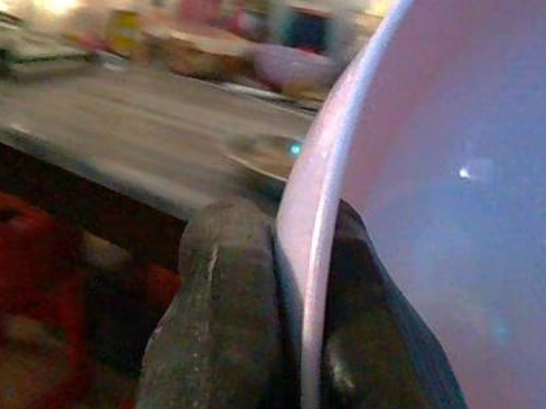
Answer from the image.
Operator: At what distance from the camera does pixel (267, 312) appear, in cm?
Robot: 6 centimetres.
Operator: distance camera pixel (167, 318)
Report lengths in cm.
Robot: 7 centimetres.
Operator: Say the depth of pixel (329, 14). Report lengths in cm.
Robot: 90 centimetres.
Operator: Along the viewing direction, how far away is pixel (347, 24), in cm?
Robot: 89 centimetres.
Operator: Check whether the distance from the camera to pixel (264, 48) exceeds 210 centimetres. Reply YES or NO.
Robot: NO.
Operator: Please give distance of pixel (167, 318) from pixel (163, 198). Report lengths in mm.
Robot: 351 millimetres.
